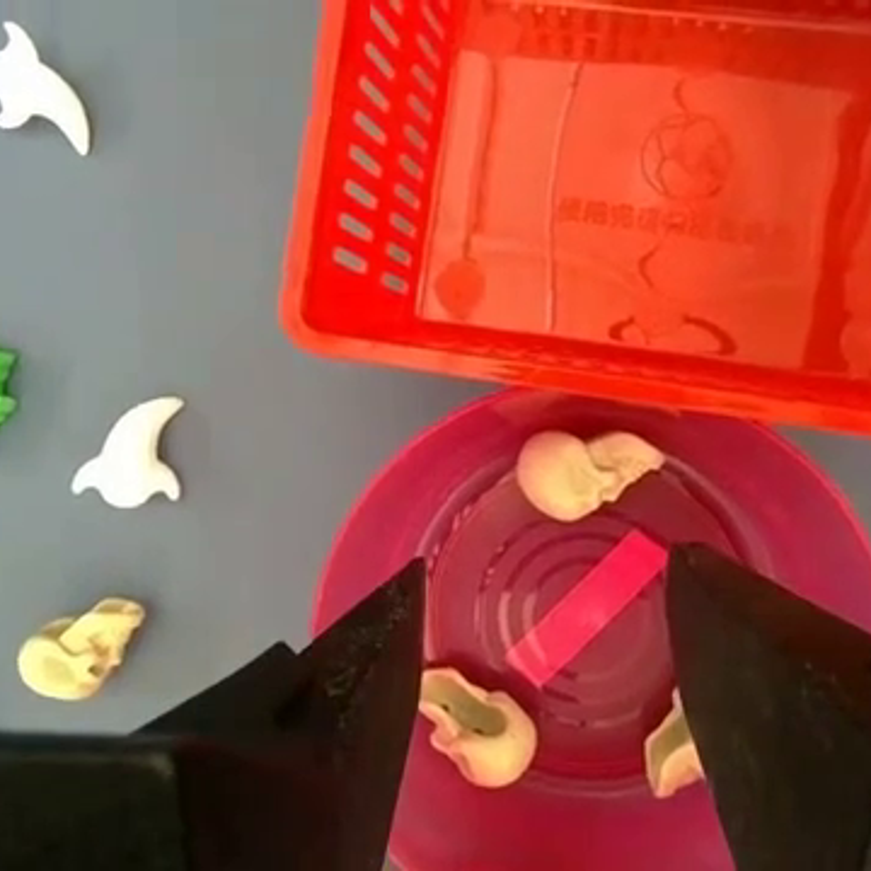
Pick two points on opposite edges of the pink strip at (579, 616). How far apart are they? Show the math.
Real size ≈ 4.8 cm
Endpoints: (521, 673), (655, 543)
Apparent size = √((655 − 521)² + (673 − 543)²) = 187 px
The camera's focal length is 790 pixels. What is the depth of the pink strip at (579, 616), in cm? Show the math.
Depth = focal length × real size / apparent size = 790 × 4.8 / 187 = 20.3 cm
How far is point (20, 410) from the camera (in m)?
0.22
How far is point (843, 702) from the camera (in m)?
0.06
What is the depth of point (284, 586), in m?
0.21
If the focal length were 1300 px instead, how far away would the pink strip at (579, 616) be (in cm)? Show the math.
Depth = focal length × real size / apparent size = 1300 × 4.8 / 187 = 33.4 cm
